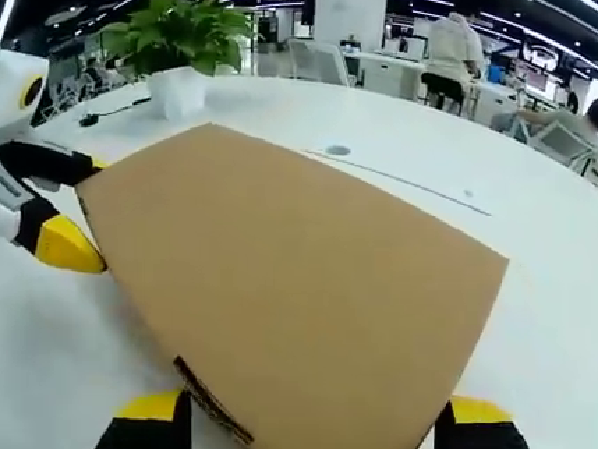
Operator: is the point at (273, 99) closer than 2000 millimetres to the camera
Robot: Yes.
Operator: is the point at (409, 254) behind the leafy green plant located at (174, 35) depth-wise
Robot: No.
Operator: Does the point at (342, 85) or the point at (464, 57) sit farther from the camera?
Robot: The point at (464, 57).
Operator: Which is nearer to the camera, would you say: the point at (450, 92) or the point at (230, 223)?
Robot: The point at (230, 223).
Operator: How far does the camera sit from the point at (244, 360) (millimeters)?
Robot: About 89 millimetres.
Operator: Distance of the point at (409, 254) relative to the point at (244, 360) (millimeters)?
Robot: About 86 millimetres.
